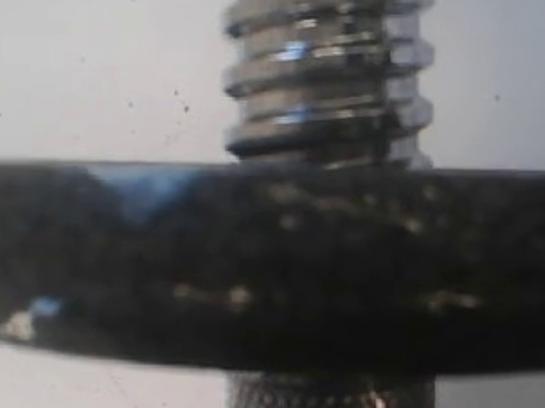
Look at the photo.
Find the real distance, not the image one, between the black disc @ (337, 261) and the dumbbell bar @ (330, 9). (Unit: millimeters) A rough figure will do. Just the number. 35
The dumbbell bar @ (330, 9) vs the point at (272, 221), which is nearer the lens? point at (272, 221)
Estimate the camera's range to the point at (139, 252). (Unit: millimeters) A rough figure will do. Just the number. 65
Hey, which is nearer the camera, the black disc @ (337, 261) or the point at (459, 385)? black disc @ (337, 261)
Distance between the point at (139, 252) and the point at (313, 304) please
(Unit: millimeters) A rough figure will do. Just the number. 13
